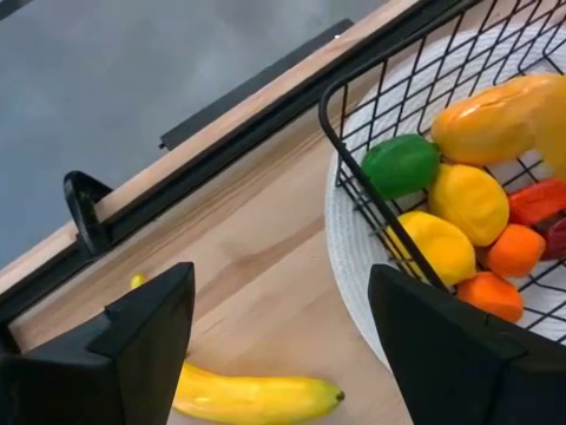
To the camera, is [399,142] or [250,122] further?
[250,122]

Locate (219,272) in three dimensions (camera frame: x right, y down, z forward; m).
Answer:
(-0.055, 0.052, 0.328)

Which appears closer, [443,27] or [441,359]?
[441,359]

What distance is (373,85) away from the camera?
36.5 centimetres

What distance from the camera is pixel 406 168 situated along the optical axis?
30.2cm

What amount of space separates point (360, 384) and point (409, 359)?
24.8cm

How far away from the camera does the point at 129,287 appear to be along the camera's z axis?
1.061ft

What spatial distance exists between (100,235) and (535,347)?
312 mm

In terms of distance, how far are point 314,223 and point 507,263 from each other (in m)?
0.150

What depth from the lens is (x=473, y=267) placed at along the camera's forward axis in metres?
0.295

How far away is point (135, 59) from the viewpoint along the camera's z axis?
1313 mm

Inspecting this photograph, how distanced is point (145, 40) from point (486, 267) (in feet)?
4.515

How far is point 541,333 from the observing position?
12.54 inches

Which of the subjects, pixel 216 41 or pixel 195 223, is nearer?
pixel 195 223

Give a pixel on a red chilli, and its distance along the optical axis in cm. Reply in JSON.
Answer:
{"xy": [544, 201], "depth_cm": 31.5}

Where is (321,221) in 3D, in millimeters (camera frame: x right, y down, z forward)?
(33, 8, 338)

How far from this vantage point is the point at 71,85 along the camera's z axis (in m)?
1.287

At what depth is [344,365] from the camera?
31.3 centimetres
